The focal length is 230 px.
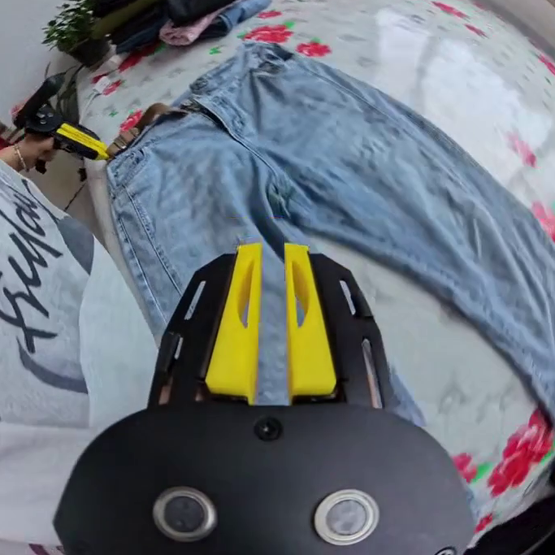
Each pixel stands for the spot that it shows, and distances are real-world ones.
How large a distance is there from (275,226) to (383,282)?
13.0 centimetres

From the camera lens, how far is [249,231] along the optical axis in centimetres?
25.5

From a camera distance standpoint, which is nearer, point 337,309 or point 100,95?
point 337,309

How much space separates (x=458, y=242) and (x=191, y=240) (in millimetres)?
316

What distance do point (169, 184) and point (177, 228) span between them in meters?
0.071

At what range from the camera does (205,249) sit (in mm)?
267

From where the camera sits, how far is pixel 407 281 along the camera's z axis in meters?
0.221

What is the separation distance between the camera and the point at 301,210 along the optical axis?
0.782ft

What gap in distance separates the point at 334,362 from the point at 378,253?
0.600 feet

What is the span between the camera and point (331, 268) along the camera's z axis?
10.0cm

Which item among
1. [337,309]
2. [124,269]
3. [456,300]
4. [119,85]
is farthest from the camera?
[119,85]

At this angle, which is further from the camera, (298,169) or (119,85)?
(119,85)

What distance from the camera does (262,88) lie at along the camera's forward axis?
264mm

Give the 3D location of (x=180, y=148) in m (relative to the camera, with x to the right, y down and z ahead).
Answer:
(-0.141, -0.187, 0.281)

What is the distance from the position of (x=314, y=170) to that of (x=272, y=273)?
0.127m

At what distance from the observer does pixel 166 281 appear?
0.900ft

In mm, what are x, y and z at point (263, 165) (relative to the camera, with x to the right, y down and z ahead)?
(-16, -135, 255)

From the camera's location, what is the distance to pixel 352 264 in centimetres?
23.5

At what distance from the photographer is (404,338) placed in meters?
0.215

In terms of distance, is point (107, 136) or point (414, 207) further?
point (107, 136)

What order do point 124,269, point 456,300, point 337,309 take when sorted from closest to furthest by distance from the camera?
point 337,309, point 456,300, point 124,269

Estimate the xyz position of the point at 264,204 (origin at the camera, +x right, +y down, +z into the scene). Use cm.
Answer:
(-1.4, -8.1, 24.6)

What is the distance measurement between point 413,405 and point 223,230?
11.54 inches
